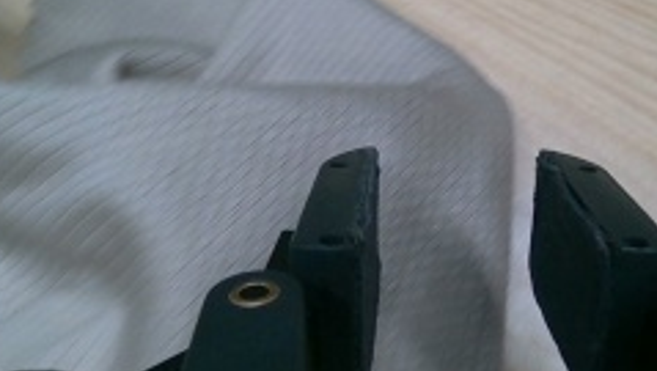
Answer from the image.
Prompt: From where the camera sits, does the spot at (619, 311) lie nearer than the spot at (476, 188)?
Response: Yep.

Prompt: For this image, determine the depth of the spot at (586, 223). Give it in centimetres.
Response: 7.1

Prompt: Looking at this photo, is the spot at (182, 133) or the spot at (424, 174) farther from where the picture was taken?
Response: spot at (182, 133)

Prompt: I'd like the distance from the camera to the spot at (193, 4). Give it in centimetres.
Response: 18.6

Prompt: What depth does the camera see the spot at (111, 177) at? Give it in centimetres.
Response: 13.5

